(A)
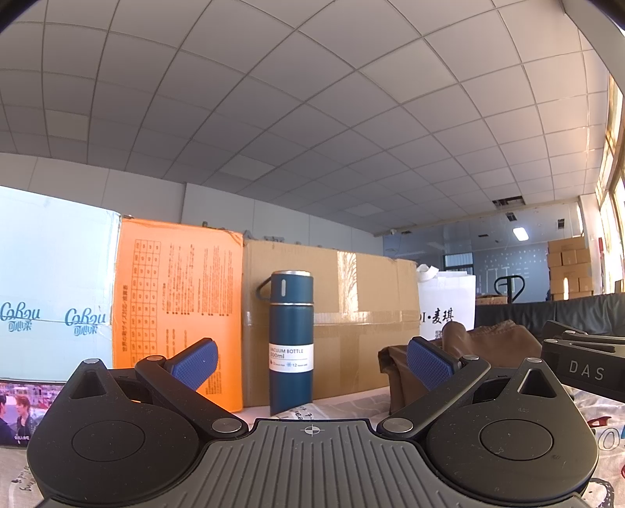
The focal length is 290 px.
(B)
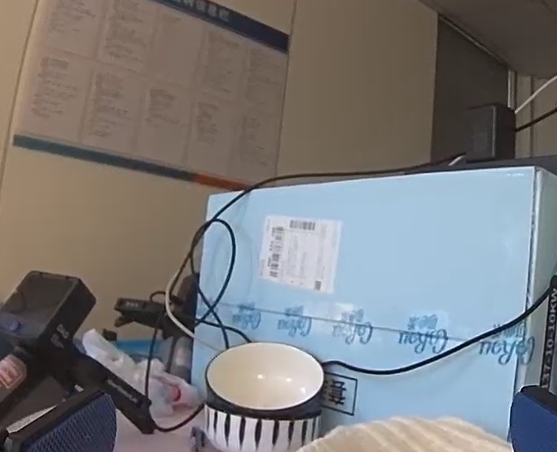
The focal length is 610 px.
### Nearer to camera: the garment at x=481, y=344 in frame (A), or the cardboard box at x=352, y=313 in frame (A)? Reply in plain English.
Of the garment at x=481, y=344 in frame (A) and the cardboard box at x=352, y=313 in frame (A), the camera is closer to the garment.

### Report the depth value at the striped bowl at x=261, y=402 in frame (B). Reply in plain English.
The depth of the striped bowl at x=261, y=402 in frame (B) is 56.4cm.

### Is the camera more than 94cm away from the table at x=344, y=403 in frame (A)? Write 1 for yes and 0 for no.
0

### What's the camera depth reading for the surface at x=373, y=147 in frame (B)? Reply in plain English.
By my estimate, the surface at x=373, y=147 in frame (B) is 313.1cm from the camera.

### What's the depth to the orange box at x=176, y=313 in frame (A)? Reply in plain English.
In camera coordinates, the orange box at x=176, y=313 in frame (A) has a depth of 38.2cm.

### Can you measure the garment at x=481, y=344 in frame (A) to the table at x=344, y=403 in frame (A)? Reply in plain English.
The estimated distance from the table at x=344, y=403 in frame (A) to the garment at x=481, y=344 in frame (A) is 23.6cm.

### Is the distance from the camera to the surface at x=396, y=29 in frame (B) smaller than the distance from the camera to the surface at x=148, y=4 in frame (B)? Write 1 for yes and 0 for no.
0

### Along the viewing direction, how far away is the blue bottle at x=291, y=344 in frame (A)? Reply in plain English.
The blue bottle at x=291, y=344 in frame (A) sits 40.0cm from the camera.

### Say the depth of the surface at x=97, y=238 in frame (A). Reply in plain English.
The distance from the camera to the surface at x=97, y=238 in frame (A) comes out to 27.8cm.

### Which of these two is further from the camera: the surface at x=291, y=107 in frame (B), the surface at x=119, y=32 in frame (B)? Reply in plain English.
Between the surface at x=291, y=107 in frame (B) and the surface at x=119, y=32 in frame (B), the one lying at greater depth is the surface at x=291, y=107 in frame (B).

